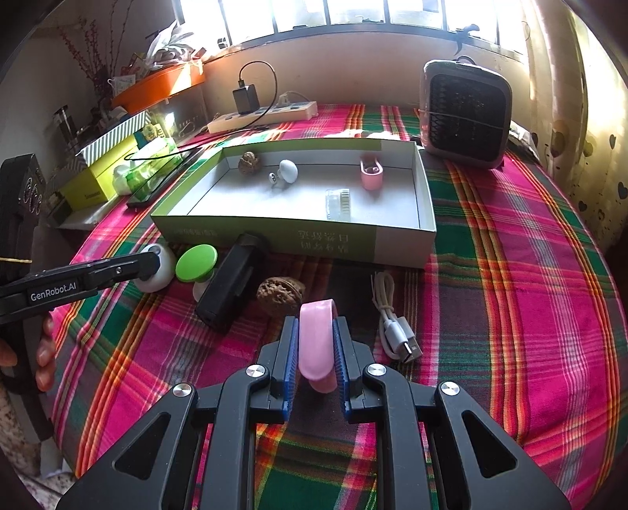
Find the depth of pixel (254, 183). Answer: 26.2 centimeters
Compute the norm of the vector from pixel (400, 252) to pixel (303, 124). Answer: 35.8 centimeters
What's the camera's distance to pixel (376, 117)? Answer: 39.6 centimeters
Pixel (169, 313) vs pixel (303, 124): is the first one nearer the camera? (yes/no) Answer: yes
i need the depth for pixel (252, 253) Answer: 15.7 centimeters
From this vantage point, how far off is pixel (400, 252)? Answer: 14.9 centimeters
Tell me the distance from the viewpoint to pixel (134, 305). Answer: 17.1 centimeters
